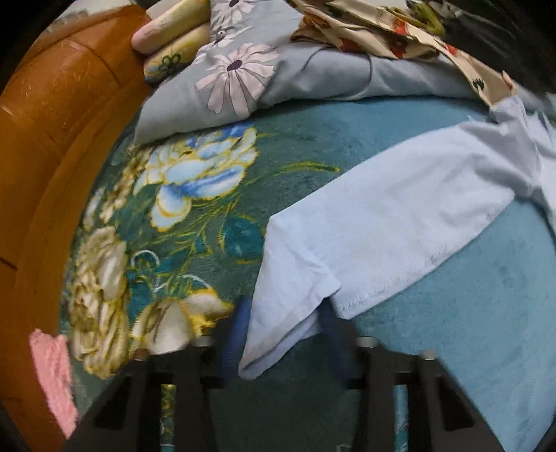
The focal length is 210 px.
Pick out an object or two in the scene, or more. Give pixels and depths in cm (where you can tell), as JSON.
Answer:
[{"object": "orange wooden headboard", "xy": [45, 138]}, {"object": "grey flowered pillow", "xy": [222, 80], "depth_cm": 21.6}]

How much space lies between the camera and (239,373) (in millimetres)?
124

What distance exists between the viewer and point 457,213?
122 mm

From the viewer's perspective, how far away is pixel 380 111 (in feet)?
0.618

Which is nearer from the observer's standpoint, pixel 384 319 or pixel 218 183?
pixel 384 319

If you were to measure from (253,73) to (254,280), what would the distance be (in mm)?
237

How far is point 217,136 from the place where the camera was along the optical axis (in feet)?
0.828

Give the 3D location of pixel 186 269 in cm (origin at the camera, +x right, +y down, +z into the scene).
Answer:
(-8.3, 2.6, 17.9)

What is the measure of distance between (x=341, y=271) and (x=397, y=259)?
0.130 feet

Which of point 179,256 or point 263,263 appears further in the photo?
point 179,256

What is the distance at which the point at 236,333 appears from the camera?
0.092m

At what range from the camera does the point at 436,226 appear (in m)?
0.125

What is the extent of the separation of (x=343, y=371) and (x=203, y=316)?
0.124m

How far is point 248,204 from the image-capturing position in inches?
7.40

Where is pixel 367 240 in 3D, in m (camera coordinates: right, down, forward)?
(0.060, 0.000, 0.138)

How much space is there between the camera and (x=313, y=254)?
0.146m

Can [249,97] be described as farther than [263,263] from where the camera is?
Yes

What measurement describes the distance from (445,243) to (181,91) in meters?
0.372
